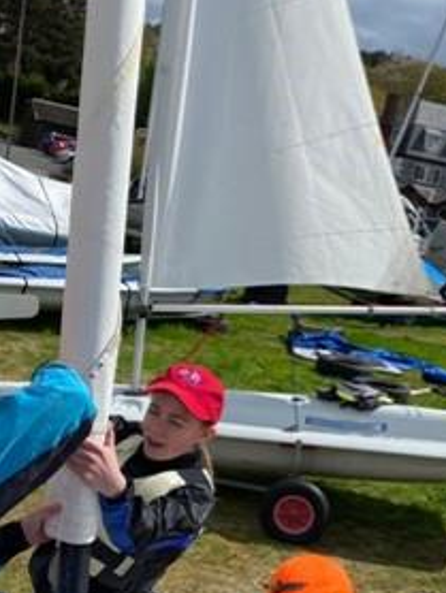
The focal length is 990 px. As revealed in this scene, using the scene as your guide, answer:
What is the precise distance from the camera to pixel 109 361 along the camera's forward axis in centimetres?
224

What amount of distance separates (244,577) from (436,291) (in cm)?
207

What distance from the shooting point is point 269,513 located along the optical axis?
21.6ft

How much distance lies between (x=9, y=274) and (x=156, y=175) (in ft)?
30.6

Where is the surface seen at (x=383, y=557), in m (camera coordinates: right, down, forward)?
(1.08, 1.76, 6.54)

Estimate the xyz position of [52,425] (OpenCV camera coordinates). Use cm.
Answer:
(-31, 23, 176)

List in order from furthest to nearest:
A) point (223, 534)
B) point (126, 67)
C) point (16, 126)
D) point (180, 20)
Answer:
point (16, 126) → point (223, 534) → point (180, 20) → point (126, 67)

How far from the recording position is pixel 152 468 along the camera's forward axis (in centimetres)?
315

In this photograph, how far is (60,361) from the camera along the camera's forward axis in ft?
7.04

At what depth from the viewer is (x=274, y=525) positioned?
6.57 meters

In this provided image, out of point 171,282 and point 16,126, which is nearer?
point 171,282

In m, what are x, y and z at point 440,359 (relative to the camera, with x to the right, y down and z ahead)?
(3.30, 0.97, 15.00)

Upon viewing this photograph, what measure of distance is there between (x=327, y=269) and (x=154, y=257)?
0.88m

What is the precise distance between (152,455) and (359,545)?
3930 mm

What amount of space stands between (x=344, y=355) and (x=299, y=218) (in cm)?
555

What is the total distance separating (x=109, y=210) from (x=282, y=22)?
2689 millimetres

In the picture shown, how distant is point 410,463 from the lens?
6.67 m

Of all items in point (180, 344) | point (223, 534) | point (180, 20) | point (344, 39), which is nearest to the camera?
point (180, 20)

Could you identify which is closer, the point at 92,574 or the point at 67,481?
the point at 67,481

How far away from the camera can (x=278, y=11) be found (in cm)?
459

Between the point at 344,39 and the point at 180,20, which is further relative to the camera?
the point at 344,39

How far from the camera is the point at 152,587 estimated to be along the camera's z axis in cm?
313

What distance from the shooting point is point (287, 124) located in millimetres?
4625
